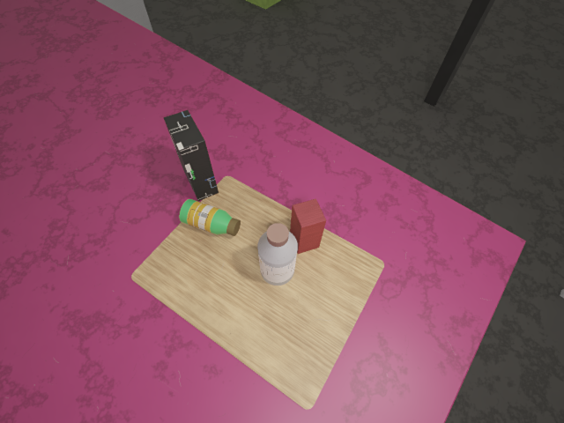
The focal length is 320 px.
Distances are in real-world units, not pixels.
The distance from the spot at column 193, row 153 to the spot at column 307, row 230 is 220 millimetres.
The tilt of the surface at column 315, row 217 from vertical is 89 degrees.
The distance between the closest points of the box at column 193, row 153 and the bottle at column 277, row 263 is 166 millimetres.
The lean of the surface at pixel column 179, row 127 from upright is 90 degrees.
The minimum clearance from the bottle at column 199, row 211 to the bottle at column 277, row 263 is 64 millimetres.
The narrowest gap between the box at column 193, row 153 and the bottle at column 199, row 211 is 15 millimetres.
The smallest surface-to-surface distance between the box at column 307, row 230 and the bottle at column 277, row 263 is 16 millimetres.
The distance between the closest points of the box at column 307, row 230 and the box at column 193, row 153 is 164 millimetres.
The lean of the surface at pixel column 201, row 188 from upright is 0 degrees.
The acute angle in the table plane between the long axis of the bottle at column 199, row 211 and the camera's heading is 71 degrees.
